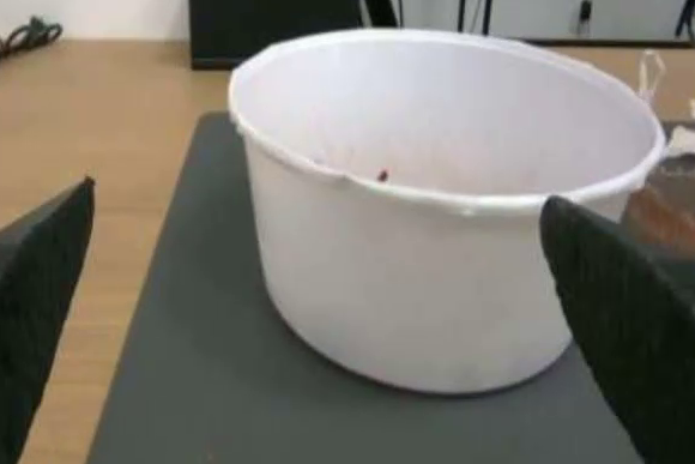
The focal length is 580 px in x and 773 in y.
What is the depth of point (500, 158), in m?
0.40
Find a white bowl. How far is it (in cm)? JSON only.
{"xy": [409, 152], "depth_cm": 42.8}
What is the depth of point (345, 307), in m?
0.28
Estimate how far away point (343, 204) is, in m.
0.25
